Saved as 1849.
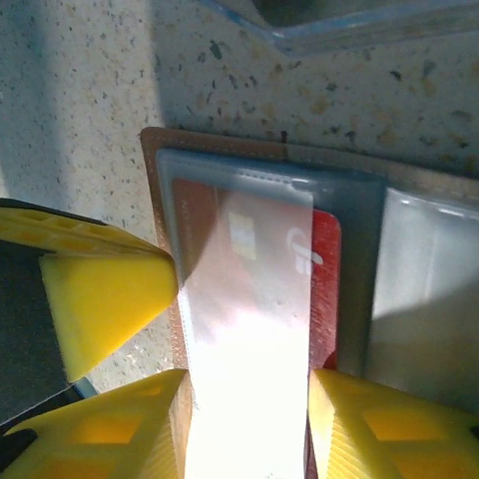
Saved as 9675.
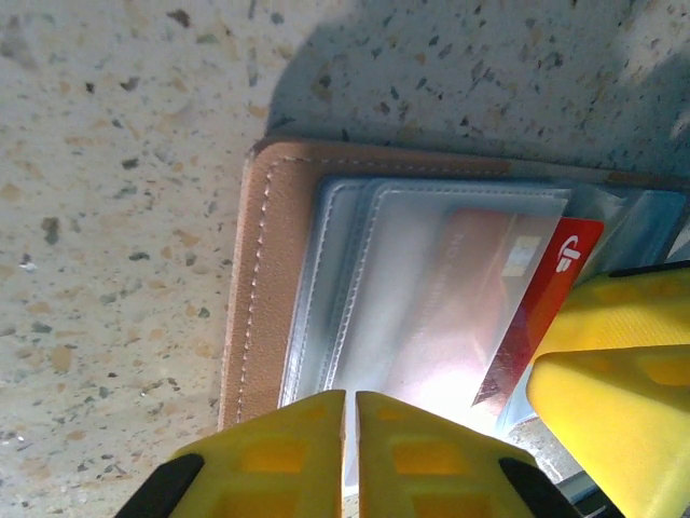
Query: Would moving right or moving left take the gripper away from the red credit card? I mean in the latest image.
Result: Left
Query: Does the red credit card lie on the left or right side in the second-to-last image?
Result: Right
